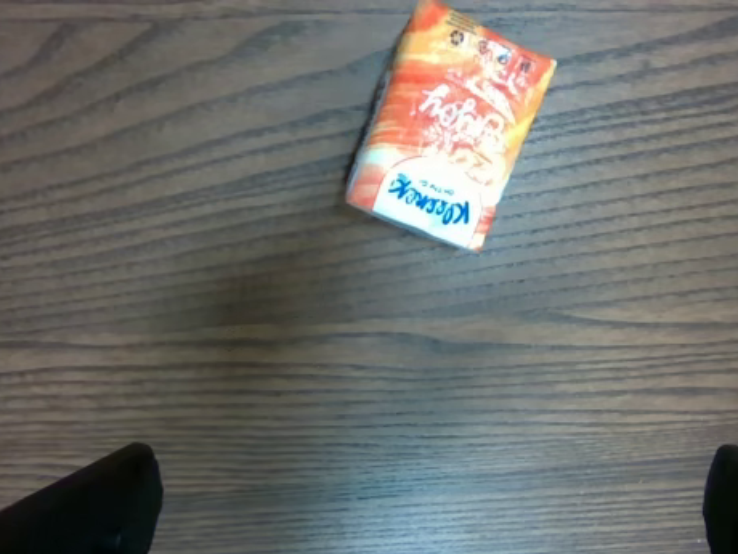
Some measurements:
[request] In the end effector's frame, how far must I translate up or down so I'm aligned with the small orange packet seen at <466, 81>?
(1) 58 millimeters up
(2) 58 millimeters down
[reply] 1
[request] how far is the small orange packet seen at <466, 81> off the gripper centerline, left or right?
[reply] 15 millimeters right
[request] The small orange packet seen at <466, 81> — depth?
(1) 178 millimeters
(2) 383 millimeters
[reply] 1
